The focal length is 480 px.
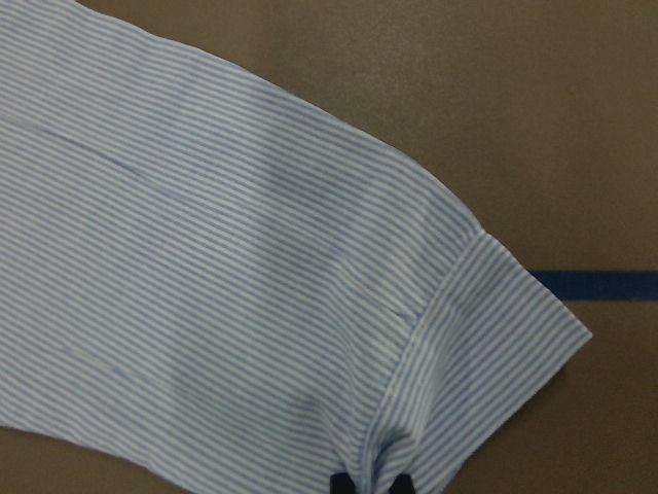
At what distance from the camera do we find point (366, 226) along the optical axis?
16.5cm

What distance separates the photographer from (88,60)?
0.612 feet

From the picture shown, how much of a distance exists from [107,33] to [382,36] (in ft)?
0.355

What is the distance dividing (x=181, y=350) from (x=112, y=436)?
3.8 centimetres

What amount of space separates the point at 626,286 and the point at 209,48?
0.560 ft

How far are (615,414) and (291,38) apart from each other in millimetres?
171

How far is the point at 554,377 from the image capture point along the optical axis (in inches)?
6.10

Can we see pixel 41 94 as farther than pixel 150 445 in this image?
Yes

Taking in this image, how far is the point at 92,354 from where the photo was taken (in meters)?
0.170

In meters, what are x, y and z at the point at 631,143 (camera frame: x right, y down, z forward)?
(0.103, -0.035, 0.163)

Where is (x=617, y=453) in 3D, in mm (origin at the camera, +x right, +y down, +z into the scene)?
(91, 66, 150)

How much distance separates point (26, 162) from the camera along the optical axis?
18.3 cm

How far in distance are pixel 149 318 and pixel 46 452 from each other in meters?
0.059

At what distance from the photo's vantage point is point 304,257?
169 mm

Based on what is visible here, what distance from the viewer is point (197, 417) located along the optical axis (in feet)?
0.536

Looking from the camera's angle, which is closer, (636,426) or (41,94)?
(636,426)

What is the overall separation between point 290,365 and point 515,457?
79mm

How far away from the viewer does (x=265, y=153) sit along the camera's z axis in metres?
0.173

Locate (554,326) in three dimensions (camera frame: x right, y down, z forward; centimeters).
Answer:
(7.2, 2.6, 15.3)

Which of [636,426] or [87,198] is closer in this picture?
[636,426]

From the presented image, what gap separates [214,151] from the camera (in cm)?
17.6
